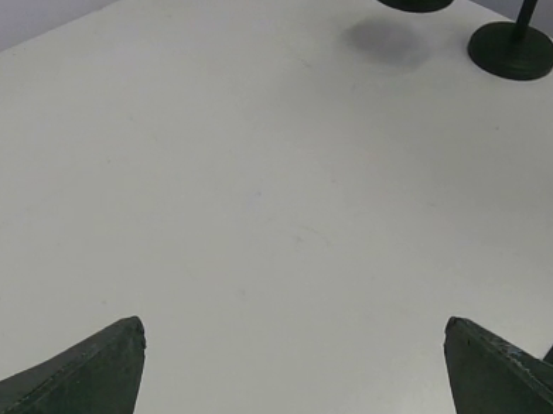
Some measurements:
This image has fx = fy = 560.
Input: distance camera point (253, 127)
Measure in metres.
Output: 0.628 m
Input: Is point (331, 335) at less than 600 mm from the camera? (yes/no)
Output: yes
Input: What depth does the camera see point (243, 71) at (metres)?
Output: 0.697 m
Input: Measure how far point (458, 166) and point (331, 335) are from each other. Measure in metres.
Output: 0.253 m
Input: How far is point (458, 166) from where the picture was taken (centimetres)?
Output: 59.3 cm
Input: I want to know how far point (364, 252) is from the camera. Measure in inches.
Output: 20.3 in
